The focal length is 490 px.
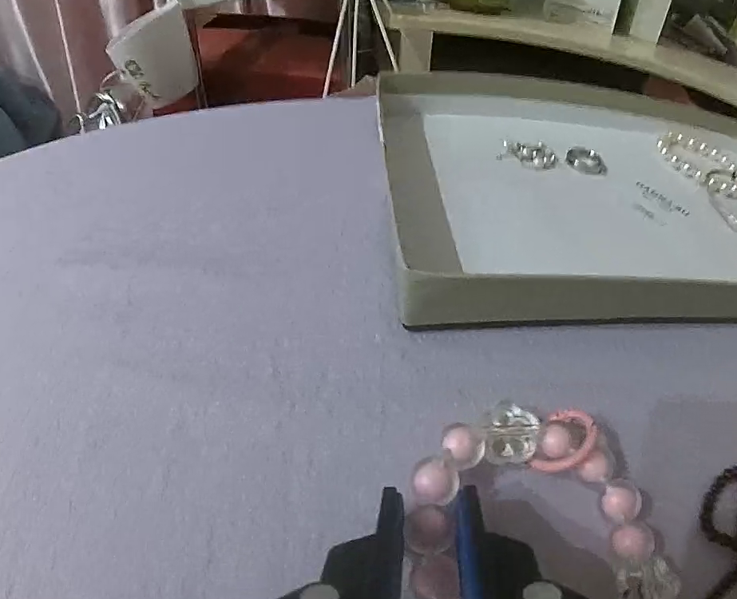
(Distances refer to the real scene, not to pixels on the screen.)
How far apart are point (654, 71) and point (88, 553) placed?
736 mm

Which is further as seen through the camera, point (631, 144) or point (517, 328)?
point (631, 144)

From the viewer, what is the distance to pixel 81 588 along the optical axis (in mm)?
110

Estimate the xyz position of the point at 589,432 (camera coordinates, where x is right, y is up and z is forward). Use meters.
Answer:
(0.065, -0.038, 0.130)

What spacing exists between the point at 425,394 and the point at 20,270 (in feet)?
0.724

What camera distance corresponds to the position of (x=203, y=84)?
0.554 metres

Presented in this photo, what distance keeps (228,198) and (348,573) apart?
200 mm

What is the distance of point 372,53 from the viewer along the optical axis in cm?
56.3

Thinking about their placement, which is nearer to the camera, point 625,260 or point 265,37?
point 625,260

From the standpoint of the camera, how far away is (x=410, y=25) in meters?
0.527

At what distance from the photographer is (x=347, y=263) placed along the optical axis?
0.199 meters

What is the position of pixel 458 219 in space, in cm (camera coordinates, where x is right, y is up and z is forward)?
(4.0, 3.7, 21.7)

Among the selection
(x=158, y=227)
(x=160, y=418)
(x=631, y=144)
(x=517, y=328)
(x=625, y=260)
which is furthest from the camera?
(x=631, y=144)

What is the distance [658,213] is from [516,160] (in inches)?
3.26

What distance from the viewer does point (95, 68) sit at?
811 mm

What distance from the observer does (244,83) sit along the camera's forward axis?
1.866 feet

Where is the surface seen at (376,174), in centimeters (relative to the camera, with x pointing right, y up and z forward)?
(0.3, 6.4, 24.7)

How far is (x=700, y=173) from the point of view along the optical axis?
0.854ft

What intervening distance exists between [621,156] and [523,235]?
0.407ft

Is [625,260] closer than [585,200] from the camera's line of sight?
Yes

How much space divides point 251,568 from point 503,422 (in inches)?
3.36

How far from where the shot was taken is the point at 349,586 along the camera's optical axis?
0.073 meters

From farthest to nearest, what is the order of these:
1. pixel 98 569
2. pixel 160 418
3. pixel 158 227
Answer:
pixel 158 227, pixel 160 418, pixel 98 569
